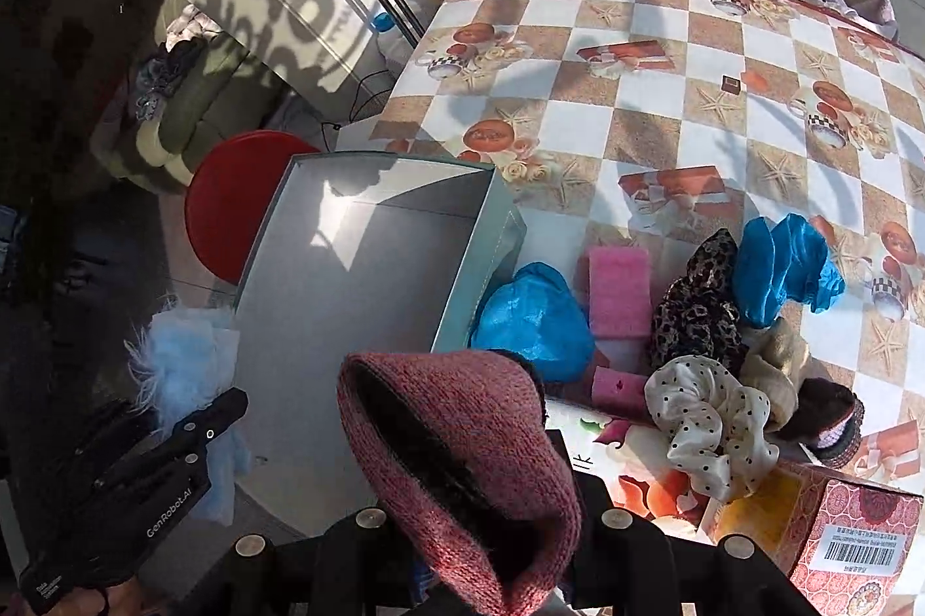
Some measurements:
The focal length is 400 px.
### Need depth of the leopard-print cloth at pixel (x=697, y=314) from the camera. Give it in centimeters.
Roughly 25 centimeters.

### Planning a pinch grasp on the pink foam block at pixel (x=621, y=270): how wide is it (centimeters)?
5 centimeters wide.

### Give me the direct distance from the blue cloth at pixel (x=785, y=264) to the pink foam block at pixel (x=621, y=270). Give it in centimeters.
Close to 13 centimeters.

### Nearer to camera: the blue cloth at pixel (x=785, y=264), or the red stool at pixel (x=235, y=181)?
The blue cloth sits closer.

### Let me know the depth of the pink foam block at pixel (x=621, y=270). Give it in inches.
Roughly 11 inches from the viewpoint.

